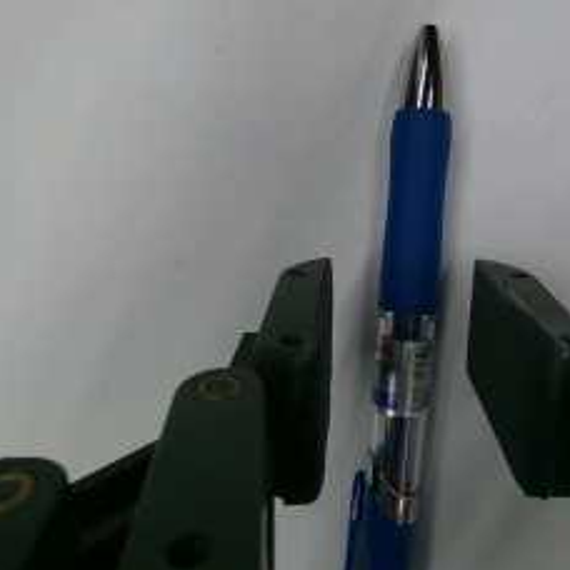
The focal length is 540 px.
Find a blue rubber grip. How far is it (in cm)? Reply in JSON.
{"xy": [421, 128], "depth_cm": 10.4}
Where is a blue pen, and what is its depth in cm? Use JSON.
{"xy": [386, 493], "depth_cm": 11.3}
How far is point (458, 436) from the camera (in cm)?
11.8
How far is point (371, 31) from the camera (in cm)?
10.9
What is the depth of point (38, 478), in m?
0.057
